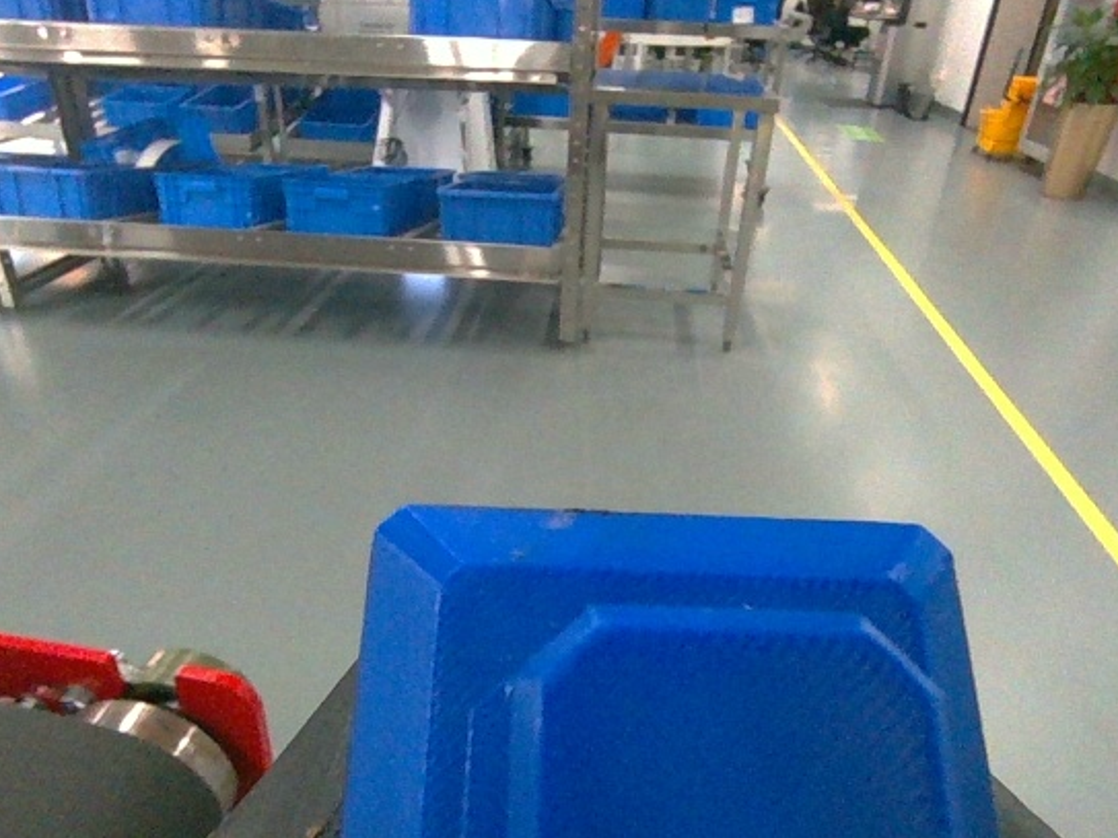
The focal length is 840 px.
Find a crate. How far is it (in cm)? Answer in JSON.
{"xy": [453, 3], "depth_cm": 218.5}
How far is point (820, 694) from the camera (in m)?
0.062
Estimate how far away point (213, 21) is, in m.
2.317
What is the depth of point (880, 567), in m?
0.066
